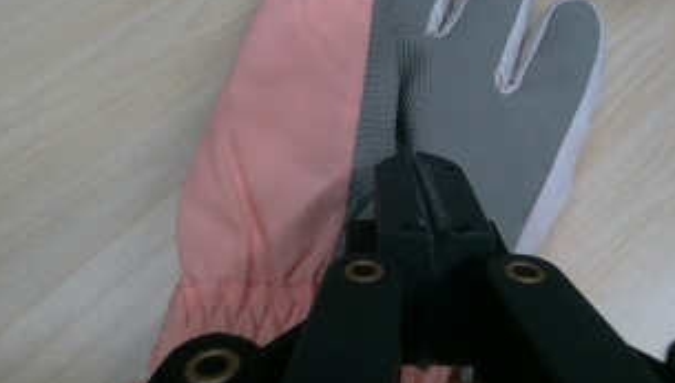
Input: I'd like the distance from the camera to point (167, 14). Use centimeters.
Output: Around 18.3 centimeters.
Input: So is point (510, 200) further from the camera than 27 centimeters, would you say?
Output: No.
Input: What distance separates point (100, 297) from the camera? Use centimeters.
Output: It's about 14.9 centimeters away.
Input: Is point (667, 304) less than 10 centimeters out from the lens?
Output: No.
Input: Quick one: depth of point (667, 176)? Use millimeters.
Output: Roughly 159 millimeters.
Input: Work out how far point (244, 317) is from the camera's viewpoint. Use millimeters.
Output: 105 millimeters, roughly.
